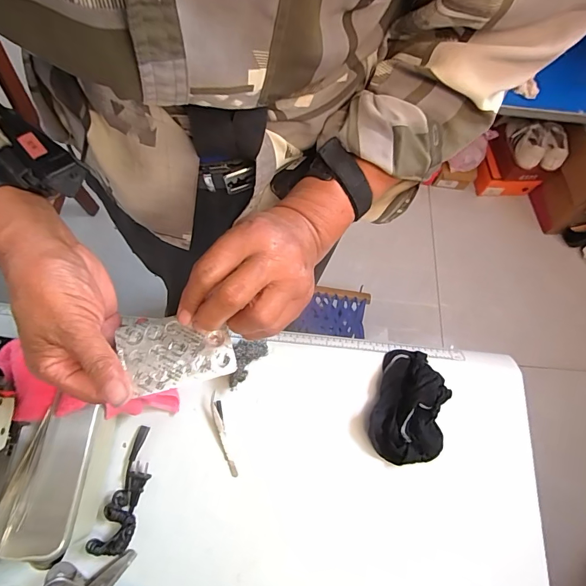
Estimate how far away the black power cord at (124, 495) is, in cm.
50.6
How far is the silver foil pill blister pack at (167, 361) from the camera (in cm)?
30.2
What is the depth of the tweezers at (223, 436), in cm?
54.7
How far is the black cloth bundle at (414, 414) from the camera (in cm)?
55.2
